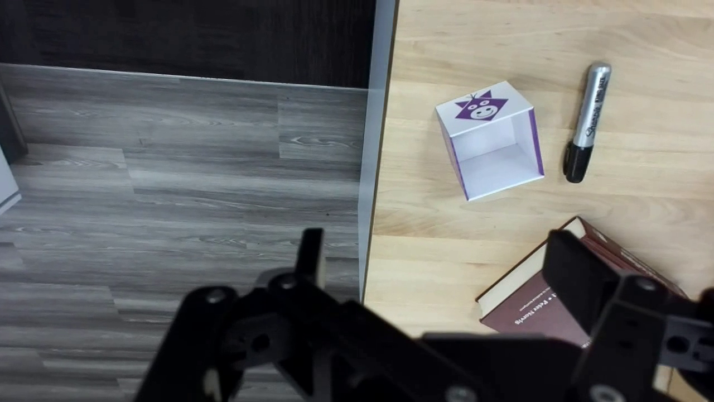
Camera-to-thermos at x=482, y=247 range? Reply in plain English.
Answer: No thermos in view, so I can't say.
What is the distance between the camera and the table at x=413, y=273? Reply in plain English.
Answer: From where the picture was taken, the table at x=413, y=273 is about 60.0 cm away.
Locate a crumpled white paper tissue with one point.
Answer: I can't tell, because I don't see any crumpled white paper tissue.
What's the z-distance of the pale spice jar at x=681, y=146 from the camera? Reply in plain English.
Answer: The camera can't see the pale spice jar from here.
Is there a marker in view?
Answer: Yes
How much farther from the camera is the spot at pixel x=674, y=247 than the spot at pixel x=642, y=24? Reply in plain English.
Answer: From the viewpoint, the spot at pixel x=674, y=247 is farther than the spot at pixel x=642, y=24 by approximately 16.0 cm.
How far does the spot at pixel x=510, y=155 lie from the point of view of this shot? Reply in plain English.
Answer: In this image, the depth of the spot at pixel x=510, y=155 is roughly 47.0 cm.
